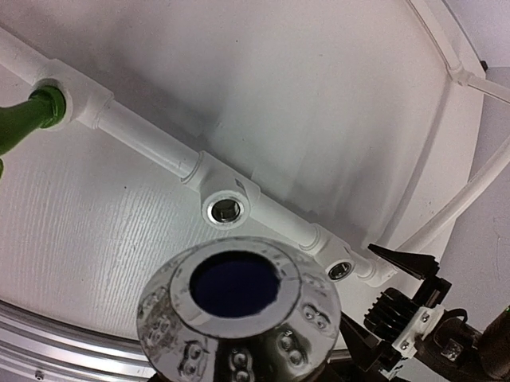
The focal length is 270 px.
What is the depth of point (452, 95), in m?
0.398
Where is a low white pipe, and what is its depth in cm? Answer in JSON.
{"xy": [123, 123], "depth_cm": 18.7}
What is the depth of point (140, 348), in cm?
25.2
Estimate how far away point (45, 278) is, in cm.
20.4
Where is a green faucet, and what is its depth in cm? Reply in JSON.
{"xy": [43, 111], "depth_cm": 12.4}
